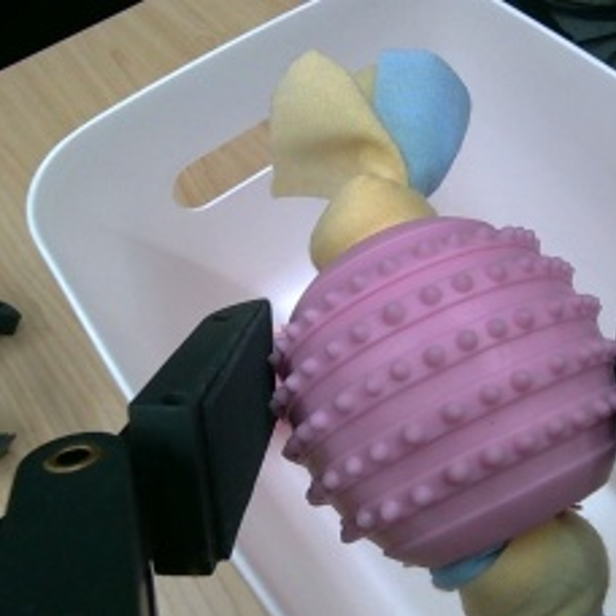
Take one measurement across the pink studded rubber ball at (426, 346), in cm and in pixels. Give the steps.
Real size: about 4.7 cm
Edges: (373, 239), (518, 529)
Size in the image = sqrt((518 - 373)^2 + (529 - 239)^2) = 324 px
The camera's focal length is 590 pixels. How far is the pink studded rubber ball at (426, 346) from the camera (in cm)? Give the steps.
Depth = focal length * real size / size in the image = 590 * 4.7 / 324 = 8.6 cm
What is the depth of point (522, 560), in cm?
8.3
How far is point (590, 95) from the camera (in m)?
0.213
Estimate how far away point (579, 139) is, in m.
0.227
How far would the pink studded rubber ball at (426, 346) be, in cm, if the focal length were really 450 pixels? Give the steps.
Depth = focal length * real size / size in the image = 450 * 4.7 / 324 = 6.5 cm
